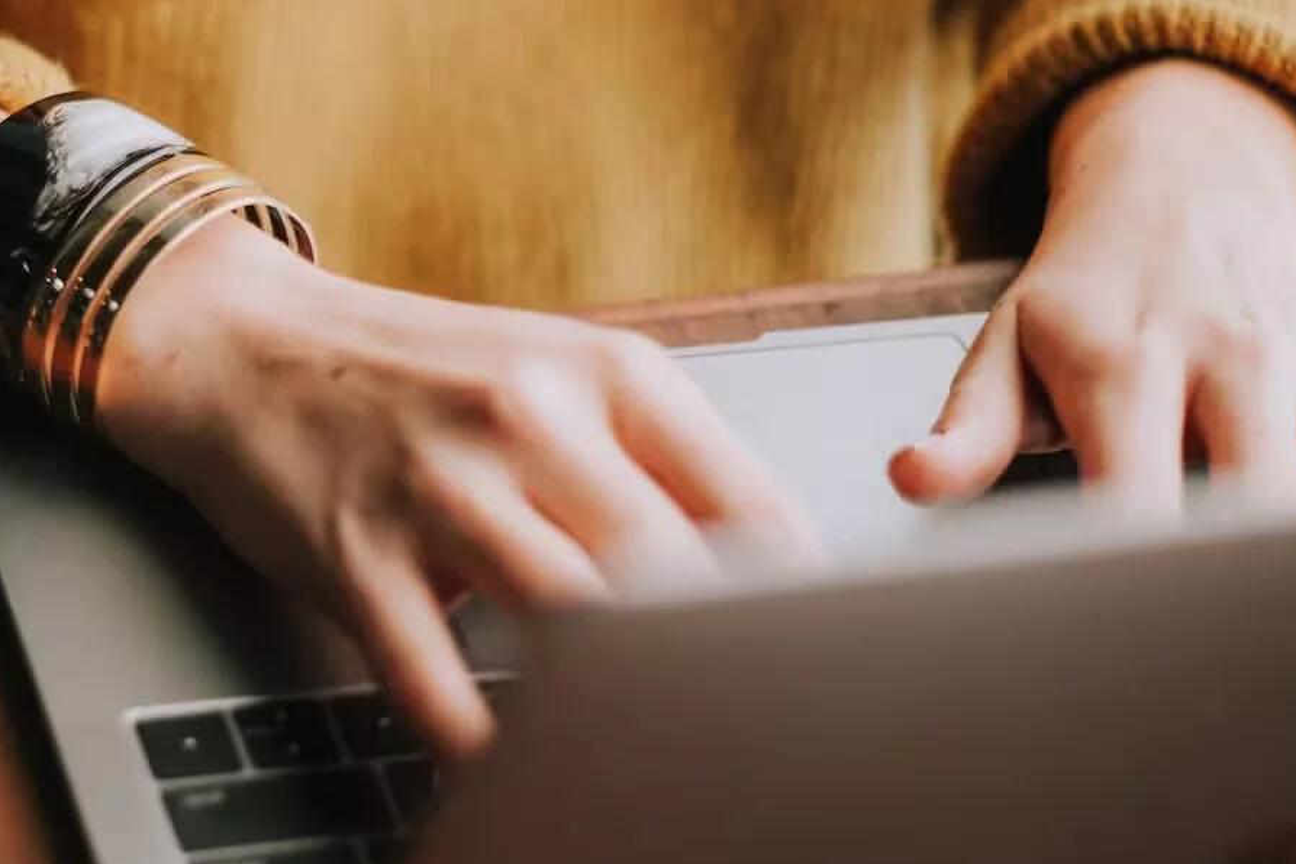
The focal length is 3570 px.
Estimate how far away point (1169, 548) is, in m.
0.543
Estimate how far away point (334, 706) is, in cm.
70.4
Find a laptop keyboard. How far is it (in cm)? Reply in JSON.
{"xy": [290, 848], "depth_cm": 67.3}
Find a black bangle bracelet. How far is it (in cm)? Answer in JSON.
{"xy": [18, 221], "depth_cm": 77.0}
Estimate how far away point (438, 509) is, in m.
0.708
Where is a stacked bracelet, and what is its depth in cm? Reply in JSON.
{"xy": [65, 241], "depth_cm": 76.5}
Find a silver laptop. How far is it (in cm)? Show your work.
Position in the image: (302, 728)
Edge pixels: (93, 853), (970, 335)
Apparent size = sqrt((970 - 93)^2 + (853 - 335)^2) = 1019 px
True size ≈ 19.8 cm
Distance from the camera = focal length * true size / apparent size = 3570 * 19.8 / 1019 = 69.4 cm
